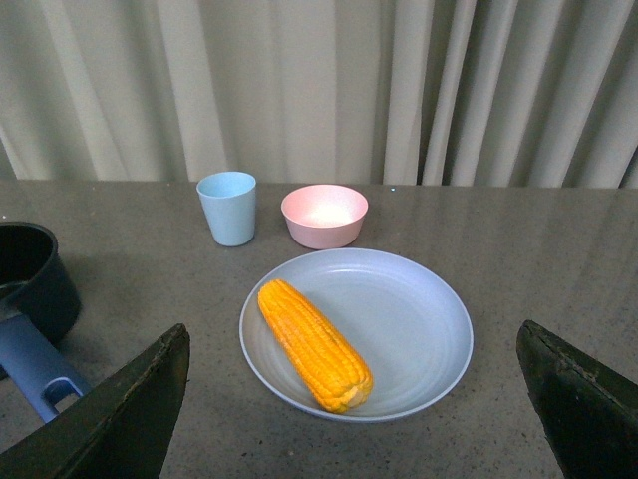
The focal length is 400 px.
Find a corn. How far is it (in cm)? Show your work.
Position in the image: (329, 364)
Edge pixels: (290, 360), (335, 329)
Apparent size = √((335 - 290)² + (360 - 329)²) = 55 px
Actual size ≈ 4.8 cm
Depth = focal length × actual size / apparent size = 400 × 4.8 / 55 = 34.9 cm
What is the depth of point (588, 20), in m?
0.561
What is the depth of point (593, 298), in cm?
45.7
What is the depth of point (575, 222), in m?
0.601
